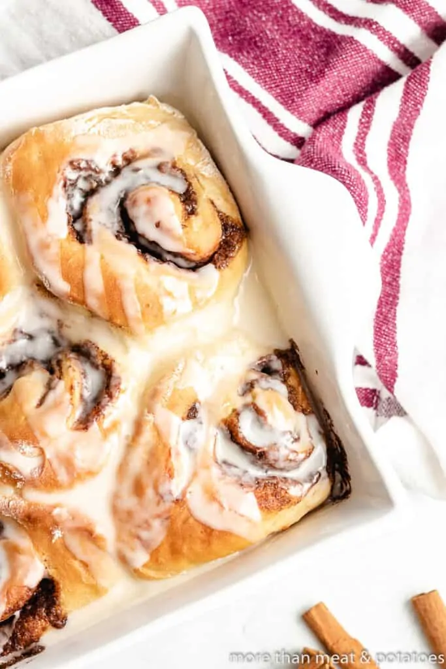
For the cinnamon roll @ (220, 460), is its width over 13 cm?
nope
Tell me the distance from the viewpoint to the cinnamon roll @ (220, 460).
18.6 in
